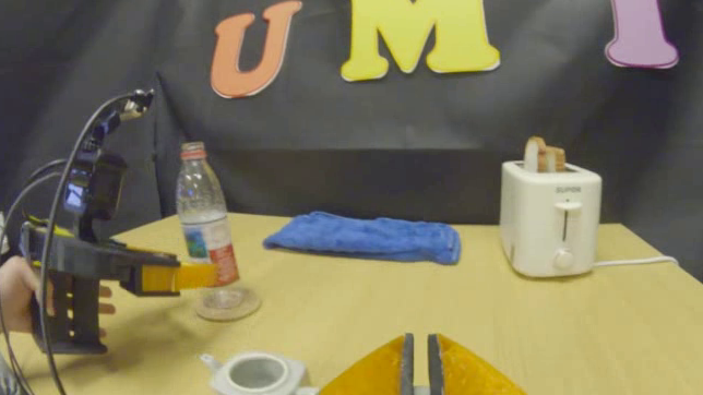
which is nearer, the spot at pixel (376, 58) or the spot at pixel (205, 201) spot at pixel (205, 201)
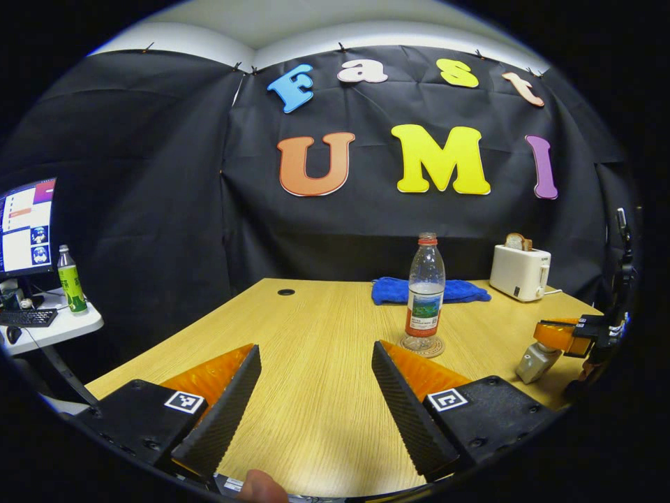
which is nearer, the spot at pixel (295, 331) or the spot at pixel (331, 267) spot at pixel (295, 331)
